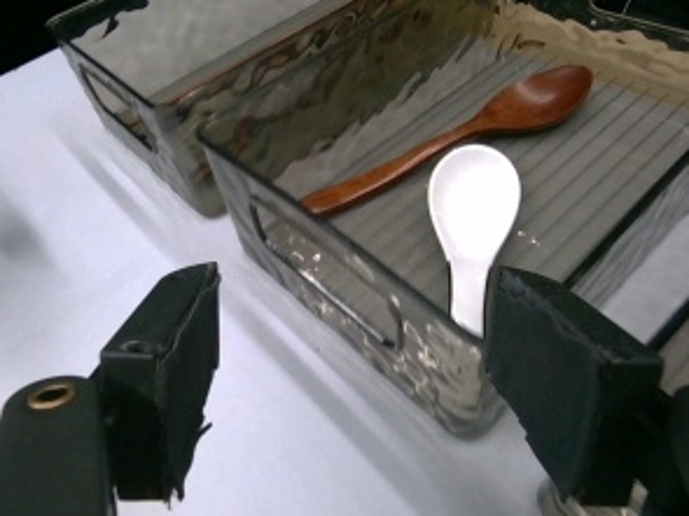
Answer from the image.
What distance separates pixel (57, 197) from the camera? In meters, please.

0.31 m

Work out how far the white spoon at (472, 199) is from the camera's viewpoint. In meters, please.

0.25 m

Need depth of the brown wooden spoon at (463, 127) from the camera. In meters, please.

0.29 m

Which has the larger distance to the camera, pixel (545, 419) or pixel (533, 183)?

pixel (533, 183)

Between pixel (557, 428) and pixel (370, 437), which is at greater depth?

pixel (370, 437)

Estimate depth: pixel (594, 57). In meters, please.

0.33 m

